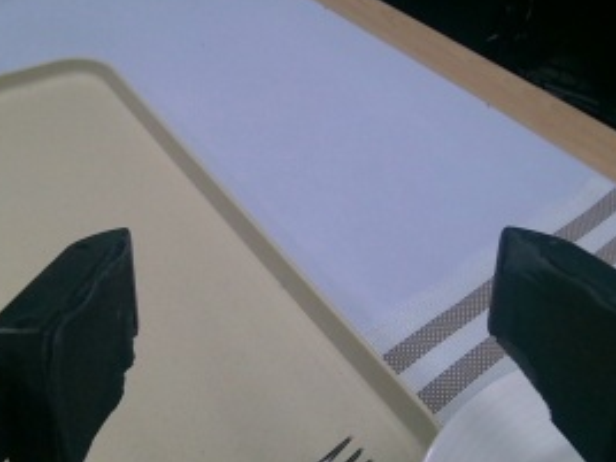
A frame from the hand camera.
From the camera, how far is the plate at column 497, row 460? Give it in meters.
0.185 m

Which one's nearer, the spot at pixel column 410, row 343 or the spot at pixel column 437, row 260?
the spot at pixel column 410, row 343

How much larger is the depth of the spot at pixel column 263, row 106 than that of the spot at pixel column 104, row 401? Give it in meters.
0.297 m

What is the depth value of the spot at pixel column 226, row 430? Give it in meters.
0.207 m

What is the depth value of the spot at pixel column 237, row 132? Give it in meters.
0.348 m

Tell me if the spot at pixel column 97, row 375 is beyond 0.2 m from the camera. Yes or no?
no

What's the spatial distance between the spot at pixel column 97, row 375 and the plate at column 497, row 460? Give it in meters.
0.162 m

